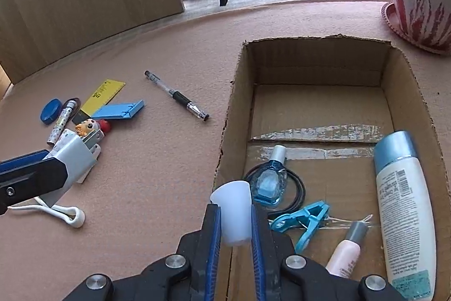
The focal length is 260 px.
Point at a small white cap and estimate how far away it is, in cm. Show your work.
Pixel: (234, 210)
Opposite edges: (226, 183), (245, 243)
Apparent size = sqrt((245 - 226)^2 + (243 - 183)^2) = 63 px
Real size ≈ 2.9 cm
Depth = focal length * real size / apparent size = 260 * 2.9 / 63 = 12.0 cm
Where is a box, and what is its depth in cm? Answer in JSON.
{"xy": [400, 84], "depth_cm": 21.8}
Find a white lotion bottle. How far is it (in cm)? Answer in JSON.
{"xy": [404, 210], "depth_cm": 15.8}
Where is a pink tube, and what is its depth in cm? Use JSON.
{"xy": [347, 250], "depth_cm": 16.9}
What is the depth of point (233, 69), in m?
0.332
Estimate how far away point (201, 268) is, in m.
0.074
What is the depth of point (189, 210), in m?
0.241
